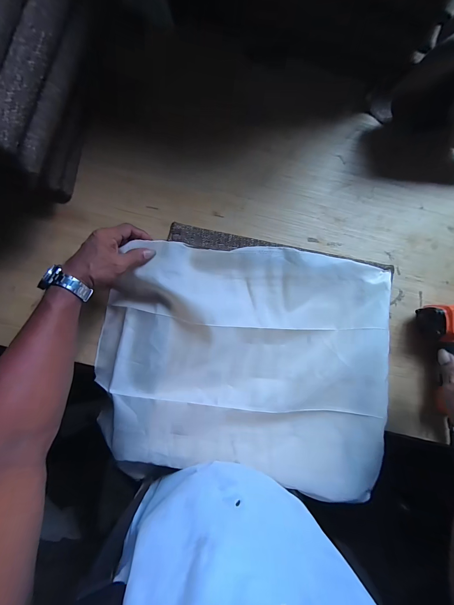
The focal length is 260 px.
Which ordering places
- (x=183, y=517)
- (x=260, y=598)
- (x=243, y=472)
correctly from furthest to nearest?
(x=243, y=472)
(x=183, y=517)
(x=260, y=598)

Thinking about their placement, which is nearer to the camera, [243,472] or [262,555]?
[262,555]

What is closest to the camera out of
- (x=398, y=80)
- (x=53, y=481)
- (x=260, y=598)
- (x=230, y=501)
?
(x=260, y=598)

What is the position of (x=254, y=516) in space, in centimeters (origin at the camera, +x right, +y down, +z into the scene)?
(3.2, 24.8, 29.7)

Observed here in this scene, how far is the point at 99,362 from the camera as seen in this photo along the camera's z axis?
1.557ft

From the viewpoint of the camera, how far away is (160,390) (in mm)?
435

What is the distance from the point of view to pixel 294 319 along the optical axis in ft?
1.461

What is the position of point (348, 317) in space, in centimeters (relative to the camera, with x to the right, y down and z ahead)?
(21.3, 2.6, 45.2)

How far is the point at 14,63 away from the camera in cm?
30.3

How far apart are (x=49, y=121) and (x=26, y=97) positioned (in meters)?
0.041

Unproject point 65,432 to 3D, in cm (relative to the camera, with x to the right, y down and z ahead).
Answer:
(-71.2, 57.4, 113.3)

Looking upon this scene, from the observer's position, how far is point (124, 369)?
0.440 m

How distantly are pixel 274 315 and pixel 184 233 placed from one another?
0.696ft

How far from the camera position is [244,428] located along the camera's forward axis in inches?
17.57

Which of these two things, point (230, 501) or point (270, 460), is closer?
point (230, 501)

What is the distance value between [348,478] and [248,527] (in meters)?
0.243

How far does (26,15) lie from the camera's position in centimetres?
30.1

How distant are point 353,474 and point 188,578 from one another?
0.341 m

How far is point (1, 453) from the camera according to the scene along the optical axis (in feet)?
0.816

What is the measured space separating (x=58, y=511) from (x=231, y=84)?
62.62 inches

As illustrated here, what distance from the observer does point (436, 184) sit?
1.673 feet

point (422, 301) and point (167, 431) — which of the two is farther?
point (422, 301)

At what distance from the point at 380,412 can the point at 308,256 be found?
0.942 ft
